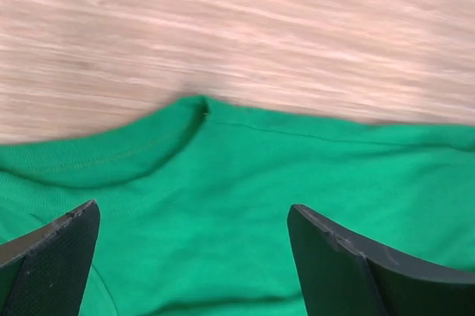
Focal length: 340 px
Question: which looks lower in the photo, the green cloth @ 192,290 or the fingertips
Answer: In the photo, the green cloth @ 192,290 appears lower than the fingertips.

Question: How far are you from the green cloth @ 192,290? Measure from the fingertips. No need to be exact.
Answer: It measures 0.15 m.

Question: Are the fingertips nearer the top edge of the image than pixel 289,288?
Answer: Yes.

